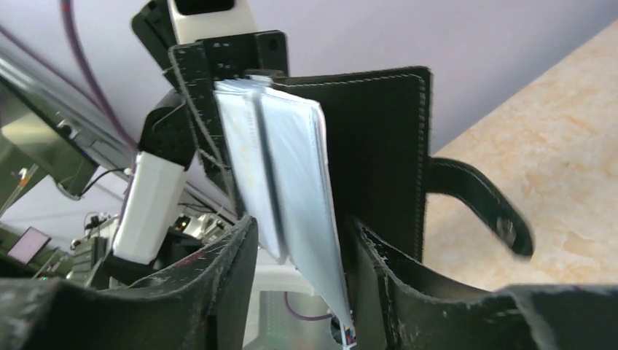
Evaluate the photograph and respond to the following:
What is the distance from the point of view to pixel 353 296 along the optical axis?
122 millimetres

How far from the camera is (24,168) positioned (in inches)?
114.72

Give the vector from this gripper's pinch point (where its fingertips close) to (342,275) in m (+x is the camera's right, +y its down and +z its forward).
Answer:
(0.017, 0.018, -0.025)

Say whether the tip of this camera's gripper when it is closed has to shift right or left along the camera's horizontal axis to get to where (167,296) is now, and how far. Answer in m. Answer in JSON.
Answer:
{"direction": "left", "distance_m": 0.022}

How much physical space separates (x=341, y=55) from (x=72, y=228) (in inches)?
139.88

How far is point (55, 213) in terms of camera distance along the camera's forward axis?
3.040 m

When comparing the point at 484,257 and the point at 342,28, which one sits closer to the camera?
the point at 484,257

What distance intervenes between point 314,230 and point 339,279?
0.022 meters

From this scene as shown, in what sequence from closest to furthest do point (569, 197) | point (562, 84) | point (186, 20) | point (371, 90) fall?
point (371, 90) → point (186, 20) → point (569, 197) → point (562, 84)

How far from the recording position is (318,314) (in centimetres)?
64.0

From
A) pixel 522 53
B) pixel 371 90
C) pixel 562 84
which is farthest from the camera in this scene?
pixel 522 53

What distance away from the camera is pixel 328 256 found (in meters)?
0.125

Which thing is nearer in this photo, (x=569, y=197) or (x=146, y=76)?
(x=569, y=197)

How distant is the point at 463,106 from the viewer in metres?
0.694

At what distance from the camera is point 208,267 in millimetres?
85

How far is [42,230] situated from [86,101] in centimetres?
325.5

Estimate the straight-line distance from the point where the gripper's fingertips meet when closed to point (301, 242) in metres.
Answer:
0.010

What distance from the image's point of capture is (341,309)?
0.427ft

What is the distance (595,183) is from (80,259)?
3.006ft

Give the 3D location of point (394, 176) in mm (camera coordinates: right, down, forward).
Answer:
(36, 0, 133)

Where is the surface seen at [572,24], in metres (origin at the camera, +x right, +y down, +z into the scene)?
(0.516, -0.299, 0.611)

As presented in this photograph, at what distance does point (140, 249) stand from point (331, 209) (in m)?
0.391

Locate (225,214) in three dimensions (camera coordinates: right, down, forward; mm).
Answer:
(-213, 94, 802)

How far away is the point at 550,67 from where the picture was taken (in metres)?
0.650

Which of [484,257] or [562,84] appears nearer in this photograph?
[484,257]

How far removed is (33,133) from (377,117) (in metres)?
0.704

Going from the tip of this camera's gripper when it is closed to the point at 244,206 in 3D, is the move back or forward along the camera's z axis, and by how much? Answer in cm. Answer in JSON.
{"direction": "forward", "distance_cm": 4.8}
